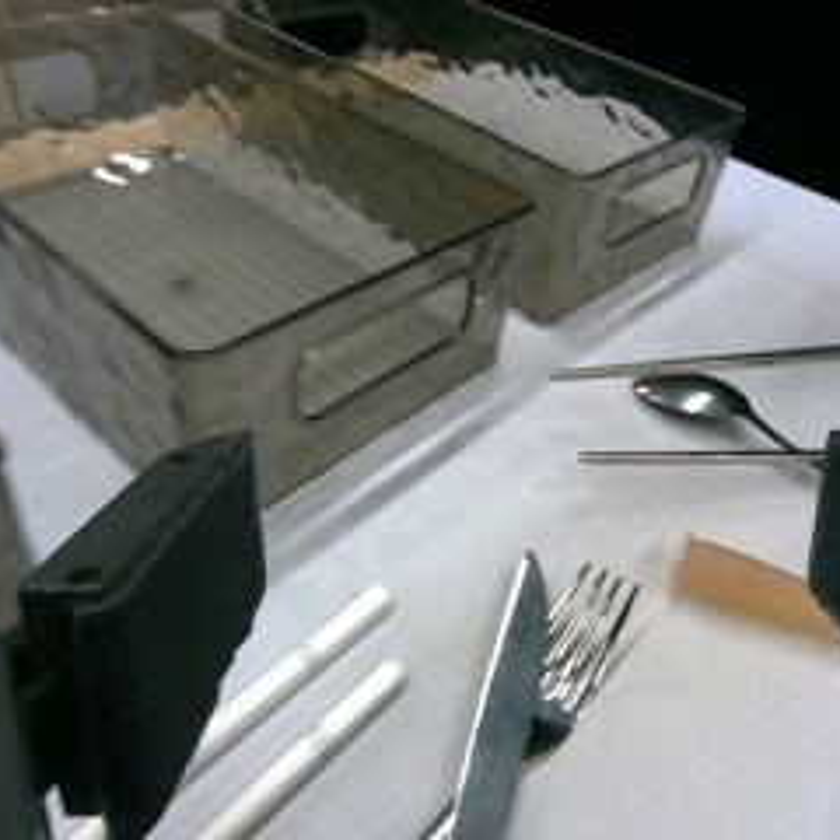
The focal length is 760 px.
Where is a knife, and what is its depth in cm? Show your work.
Location: (509, 694)
Edge pixels: (479, 692), (533, 708)
Size in the image = sqrt((533 - 479)**2 + (708 - 692)**2) = 56 px
True size ~ 1.6 cm
Distance from the camera = focal length * true size / size in the image = 760 * 1.6 / 56 = 21.7 cm
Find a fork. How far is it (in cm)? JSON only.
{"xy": [586, 621], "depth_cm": 24.2}
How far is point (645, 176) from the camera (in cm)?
34.9
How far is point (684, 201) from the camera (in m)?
0.40
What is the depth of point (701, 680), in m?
0.23
